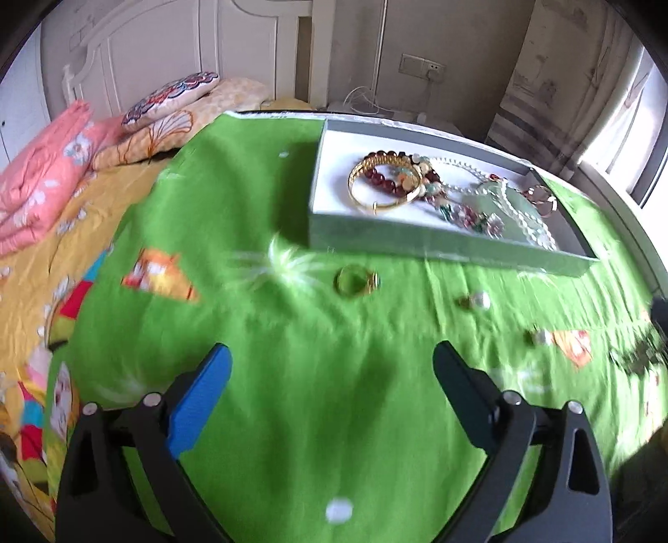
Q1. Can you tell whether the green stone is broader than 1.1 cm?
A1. yes

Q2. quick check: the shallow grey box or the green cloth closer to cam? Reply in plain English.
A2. Between the shallow grey box and the green cloth, the one more in the foreground is the green cloth.

